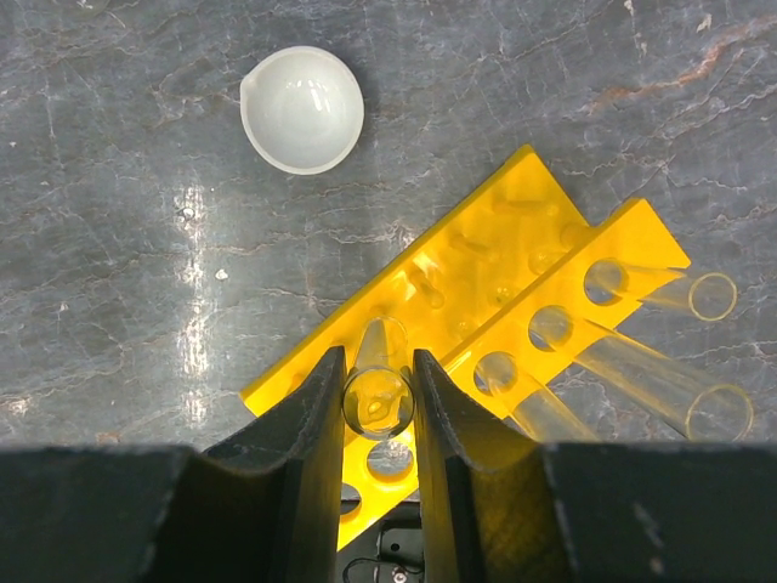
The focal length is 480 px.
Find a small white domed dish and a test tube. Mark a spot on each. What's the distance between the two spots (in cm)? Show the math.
Small white domed dish: at (300, 97), depth ≈ 26.0 cm
Test tube: at (379, 403), depth ≈ 12.2 cm
Difference across the image ≈ 14.3 cm
Depth difference = 26.0 − 12.2 = 13.8 cm
Straight-line distance = √(difference across the image² + depth difference²) = √(14.3² + 13.8²) = 19.9 cm
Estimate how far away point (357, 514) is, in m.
0.222
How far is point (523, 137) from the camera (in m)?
0.284
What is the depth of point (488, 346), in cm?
21.2
